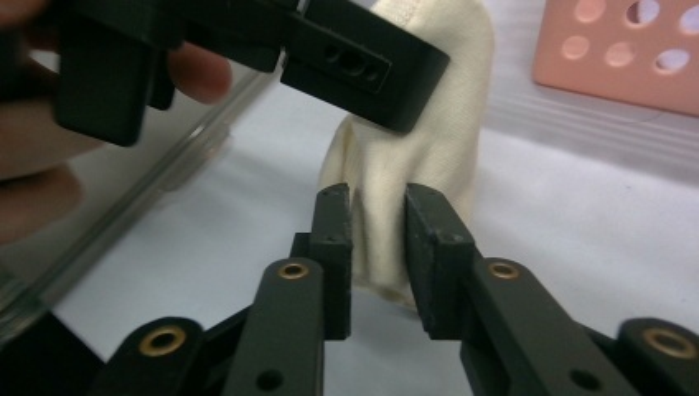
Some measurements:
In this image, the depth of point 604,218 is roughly 120 millimeters.
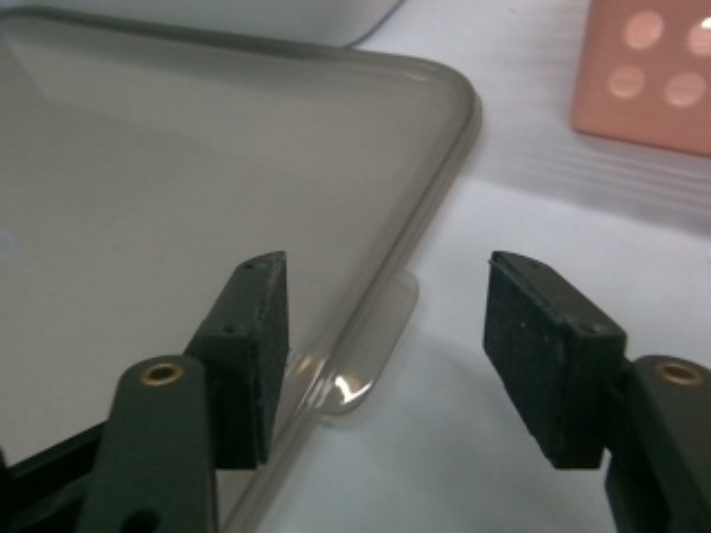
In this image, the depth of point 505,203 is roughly 148 millimeters.
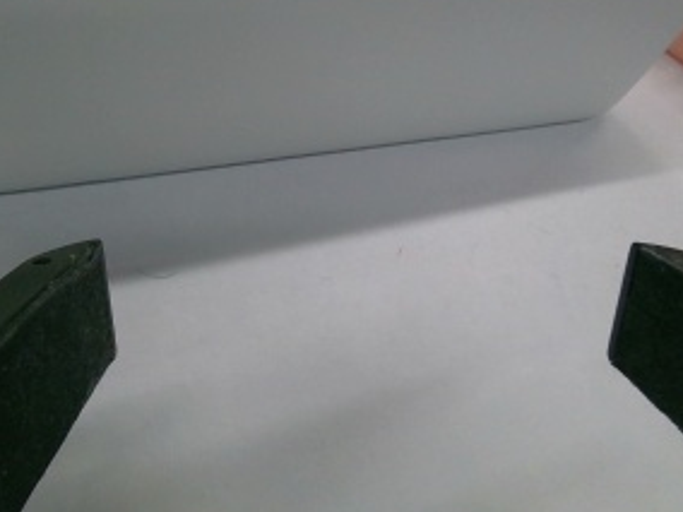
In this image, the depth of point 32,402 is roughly 65 millimeters.
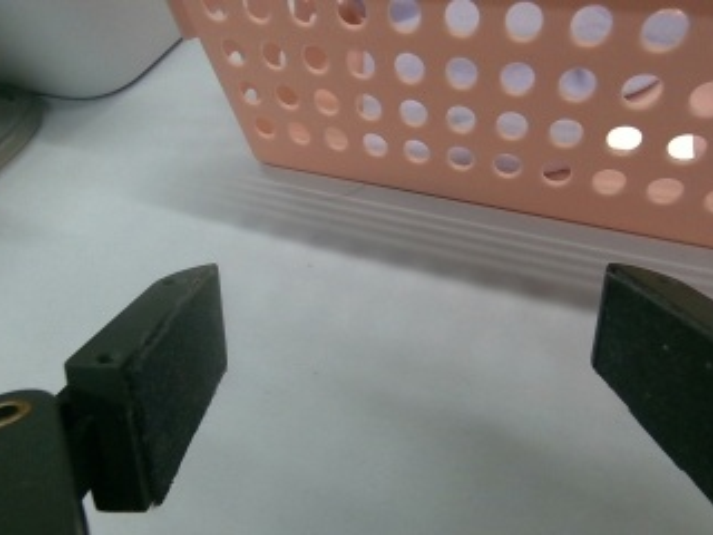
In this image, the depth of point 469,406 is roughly 130 millimeters.
